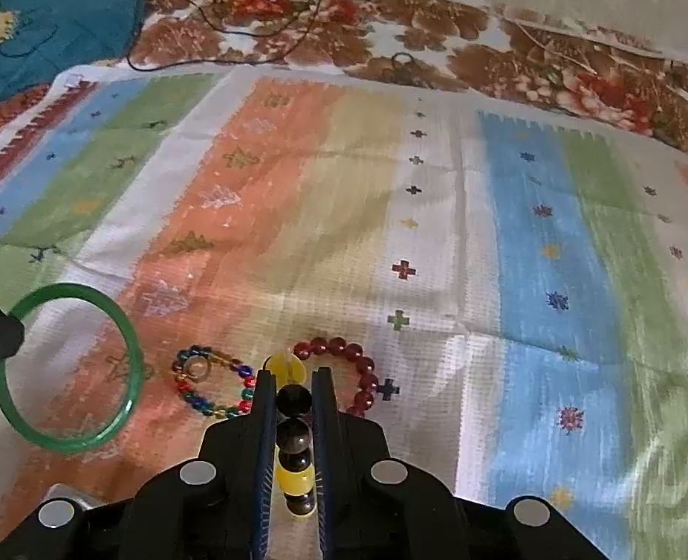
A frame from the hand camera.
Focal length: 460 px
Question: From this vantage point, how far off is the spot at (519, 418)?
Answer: ~297 mm

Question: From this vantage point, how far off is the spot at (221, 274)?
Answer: ~378 mm

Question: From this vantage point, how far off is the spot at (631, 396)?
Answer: ~309 mm

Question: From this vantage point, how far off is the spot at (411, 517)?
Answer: ~67 mm

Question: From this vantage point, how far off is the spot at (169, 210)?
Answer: ~431 mm

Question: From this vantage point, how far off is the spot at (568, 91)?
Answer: ~657 mm

